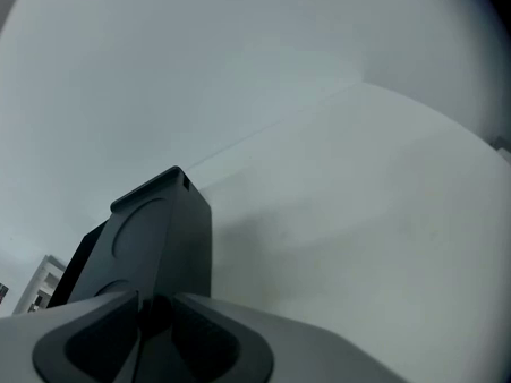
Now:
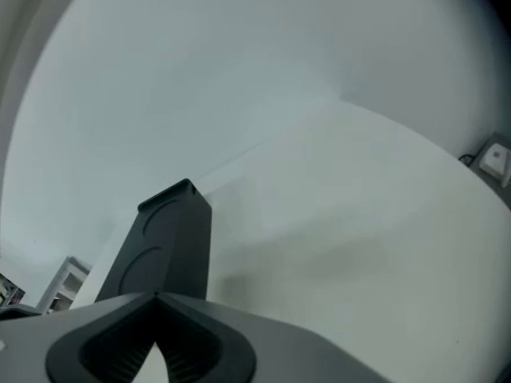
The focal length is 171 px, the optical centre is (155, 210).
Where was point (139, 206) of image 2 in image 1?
[112, 206]
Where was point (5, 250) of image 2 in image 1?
out of view
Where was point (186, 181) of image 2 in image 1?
[175, 170]
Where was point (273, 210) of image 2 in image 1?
[305, 216]
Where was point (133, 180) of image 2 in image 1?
[110, 170]
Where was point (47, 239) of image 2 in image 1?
[23, 237]
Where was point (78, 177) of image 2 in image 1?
[47, 167]
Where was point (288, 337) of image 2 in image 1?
on the gripper
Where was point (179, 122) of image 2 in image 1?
[167, 95]
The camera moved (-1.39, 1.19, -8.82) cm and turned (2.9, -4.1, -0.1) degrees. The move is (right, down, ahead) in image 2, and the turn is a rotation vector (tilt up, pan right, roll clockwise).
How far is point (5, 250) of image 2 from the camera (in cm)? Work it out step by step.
In image 1: out of view, so can't triangulate
Estimated depth ≈ 167.6 cm
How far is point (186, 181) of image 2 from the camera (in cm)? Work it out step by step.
In image 1: (175, 170)
Lens distortion: small
Corrected for the turn = (175, 170) rotated by (-2.9, 4.1, 0.1) degrees = (187, 179)
Disparity in y = 179 − 181 = -2 px, too small to triangulate
Estimated depth ≈ 28.3 cm
